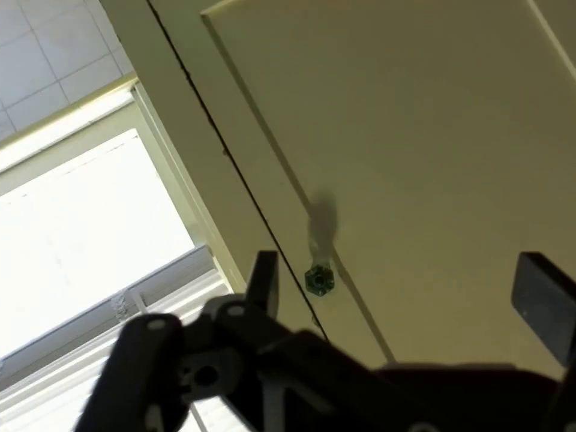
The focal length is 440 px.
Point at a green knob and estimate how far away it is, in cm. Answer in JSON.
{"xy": [320, 278], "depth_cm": 42.0}
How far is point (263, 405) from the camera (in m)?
0.101
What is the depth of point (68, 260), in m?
0.823
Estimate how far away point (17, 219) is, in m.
0.836
